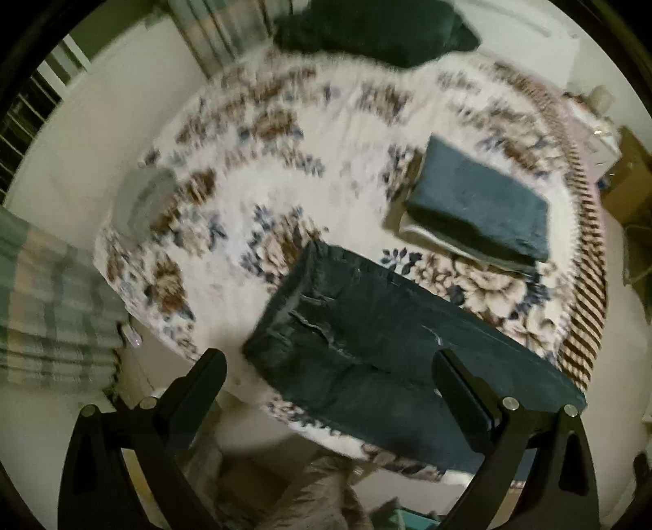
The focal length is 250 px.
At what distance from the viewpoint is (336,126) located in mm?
632

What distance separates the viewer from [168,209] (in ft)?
2.14

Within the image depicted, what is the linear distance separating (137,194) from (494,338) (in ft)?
3.53

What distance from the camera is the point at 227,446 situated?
0.96 metres

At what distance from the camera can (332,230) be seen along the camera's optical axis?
54.3 centimetres

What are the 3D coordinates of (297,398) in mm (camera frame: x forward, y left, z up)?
(476, 63, -253)

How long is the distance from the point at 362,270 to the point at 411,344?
17.7cm

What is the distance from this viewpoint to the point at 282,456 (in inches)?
36.57

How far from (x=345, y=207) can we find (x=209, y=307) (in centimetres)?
40.0

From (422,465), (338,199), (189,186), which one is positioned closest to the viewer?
(422,465)

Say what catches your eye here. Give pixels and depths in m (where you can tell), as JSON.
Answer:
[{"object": "small grey garment", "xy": [142, 200], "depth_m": 0.609}, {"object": "dark green blanket", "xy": [378, 24]}, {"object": "floral bedspread", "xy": [285, 171], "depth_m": 0.612}]

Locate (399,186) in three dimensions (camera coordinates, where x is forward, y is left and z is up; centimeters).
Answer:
(54.5, -17.0, 21.2)

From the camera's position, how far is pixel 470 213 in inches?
14.49

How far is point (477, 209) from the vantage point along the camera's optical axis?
36.7cm

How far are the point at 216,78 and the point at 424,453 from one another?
167.9 centimetres

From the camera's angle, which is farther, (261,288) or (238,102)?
(238,102)

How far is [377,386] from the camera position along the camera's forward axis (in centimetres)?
44.9

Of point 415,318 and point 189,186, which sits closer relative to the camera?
point 415,318
